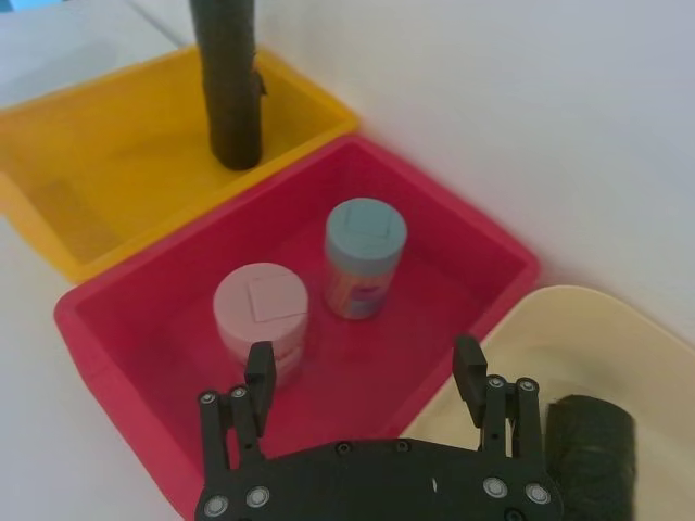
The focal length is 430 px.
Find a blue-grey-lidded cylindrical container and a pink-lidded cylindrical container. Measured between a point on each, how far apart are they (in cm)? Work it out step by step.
Blue-grey-lidded cylindrical container: pixel (365, 228), depth: about 26.0 cm
Pink-lidded cylindrical container: pixel (262, 299), depth: about 22.5 cm
Gap in the image plane: about 6.8 cm
Depth gap = 26.0 - 22.5 = 3.5 cm
Total distance = sqrt(gap in the image plane^2 + depth gap^2) = sqrt(6.8^2 + 3.5^2) = 7.6 cm
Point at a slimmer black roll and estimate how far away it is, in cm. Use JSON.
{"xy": [223, 22], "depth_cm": 27.8}
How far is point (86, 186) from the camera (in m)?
0.355
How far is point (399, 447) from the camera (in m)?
0.112
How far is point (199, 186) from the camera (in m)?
0.371
